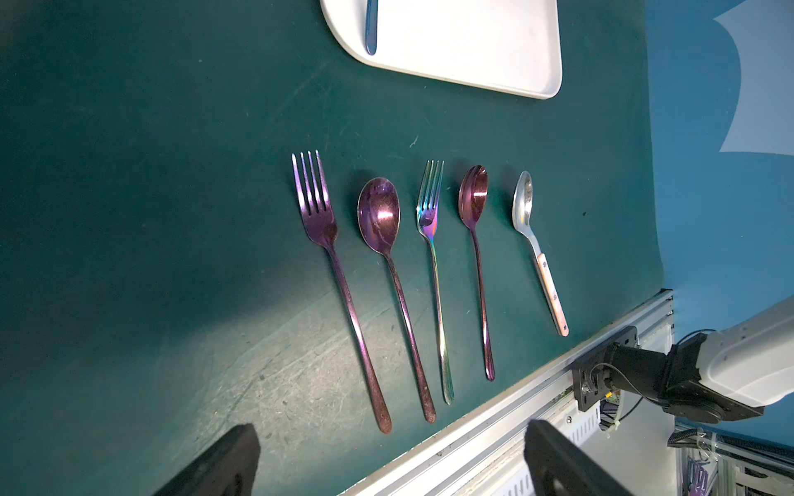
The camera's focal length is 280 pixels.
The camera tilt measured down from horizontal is 58 deg.
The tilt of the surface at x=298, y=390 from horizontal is 0 deg.
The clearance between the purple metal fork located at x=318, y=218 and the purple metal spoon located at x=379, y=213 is 1.5 cm.
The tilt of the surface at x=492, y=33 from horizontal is 0 deg.
